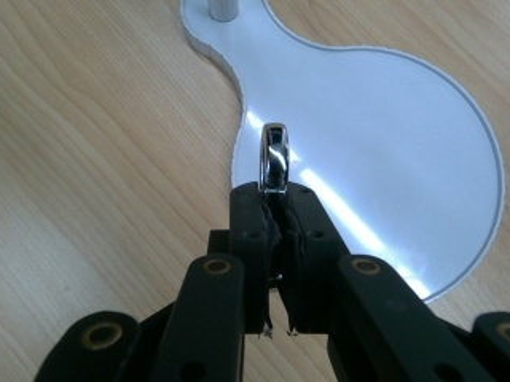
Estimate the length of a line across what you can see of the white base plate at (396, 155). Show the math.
Physical span ≈ 23.1 cm
Opposite edges: (188, 39), (497, 223)
Apparent span = √((497 − 188)² + (223 − 39)²) = 360 px
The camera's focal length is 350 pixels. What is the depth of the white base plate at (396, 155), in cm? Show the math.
Depth = focal length × physical span ÷ apparent span = 350 × 23.1 ÷ 360 = 22.5 cm
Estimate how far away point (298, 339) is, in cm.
21.6
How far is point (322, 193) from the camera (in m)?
0.214
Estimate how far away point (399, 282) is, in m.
0.066
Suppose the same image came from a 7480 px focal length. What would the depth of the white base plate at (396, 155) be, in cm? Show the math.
Depth = focal length × physical span ÷ apparent span = 7480 × 23.1 ÷ 360 = 480.0 cm
